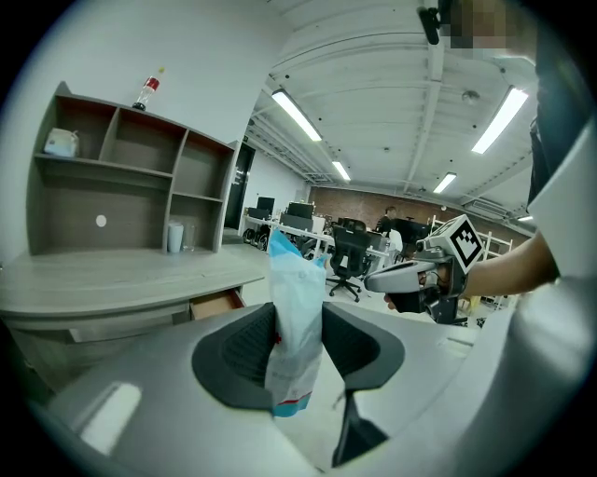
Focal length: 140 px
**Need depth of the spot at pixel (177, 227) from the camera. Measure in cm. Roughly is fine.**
Somewhere near 53 centimeters.

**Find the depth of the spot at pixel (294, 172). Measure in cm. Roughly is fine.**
Roughly 503 centimeters.

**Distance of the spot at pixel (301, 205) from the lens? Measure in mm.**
Looks like 2923 millimeters.

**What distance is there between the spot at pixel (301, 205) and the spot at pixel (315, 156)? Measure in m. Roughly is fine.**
Straight line: 1.92 meters.

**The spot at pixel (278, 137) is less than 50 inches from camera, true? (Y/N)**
N.

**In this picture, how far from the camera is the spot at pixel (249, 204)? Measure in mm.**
Around 3923 millimeters.

